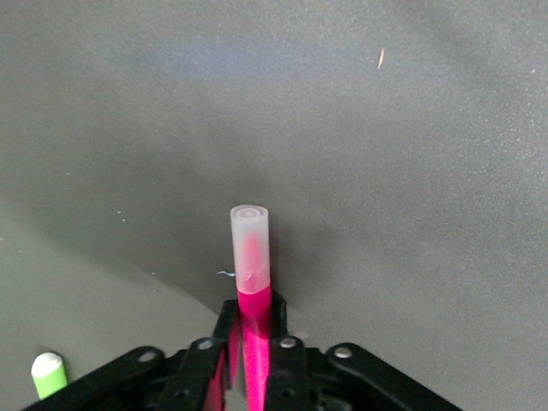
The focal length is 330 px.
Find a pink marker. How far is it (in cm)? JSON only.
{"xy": [250, 218], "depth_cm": 12.7}
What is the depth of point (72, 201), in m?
0.151
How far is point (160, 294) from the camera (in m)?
0.164
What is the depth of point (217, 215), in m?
0.139
